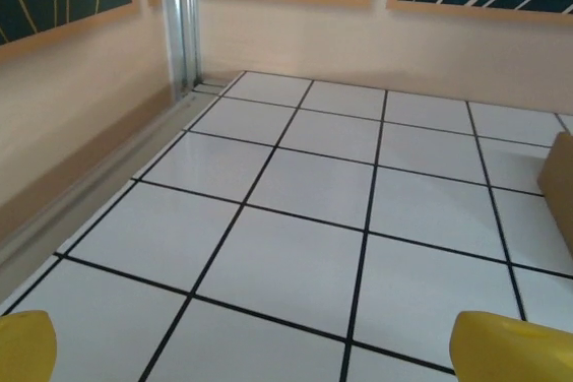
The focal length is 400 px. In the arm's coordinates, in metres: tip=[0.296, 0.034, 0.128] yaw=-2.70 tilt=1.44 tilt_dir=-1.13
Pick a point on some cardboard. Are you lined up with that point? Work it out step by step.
Cardboard: pixel (556, 178)
Going straight down, the gripper lands: below the picture
Error right in the picture ~ 0.259 m
Error up in the picture ~ 0.221 m
Picture right, in the arm's axes = (cos(yaw), sin(yaw)) = (cos(-2.70), sin(-2.70)) = (-0.904, -0.427)
Picture up, in the arm's axes = (-sin(yaw), cos(yaw)) = (0.427, -0.904)
Move = error right * picture right + error up * picture up = 0.259 * (-0.904, -0.427) + 0.221 * (0.427, -0.904) = (-0.140, -0.310) m
Target = tip + move = (0.296, 0.034) + (-0.140, -0.310) = (0.156, -0.276) m
Distance to move = sqrt((-0.140)**2 + (-0.310)**2) = 0.340 m
Lined up (within 0.02 m)? 0.340 >= 0.02, so no
